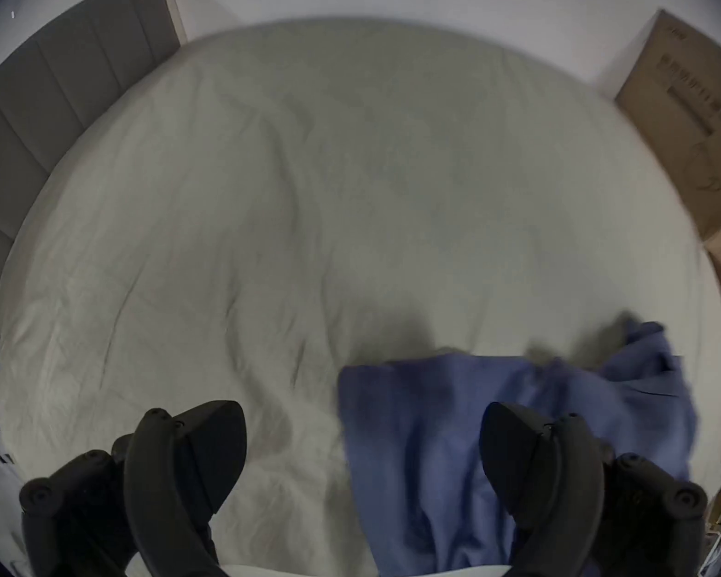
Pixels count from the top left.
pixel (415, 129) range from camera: 0.222 m.
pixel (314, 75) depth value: 0.267 m.
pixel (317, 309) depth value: 0.155 m.
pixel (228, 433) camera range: 0.079 m.
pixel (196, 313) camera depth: 0.152 m.
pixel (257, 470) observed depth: 0.120 m.
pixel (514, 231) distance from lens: 0.181 m.
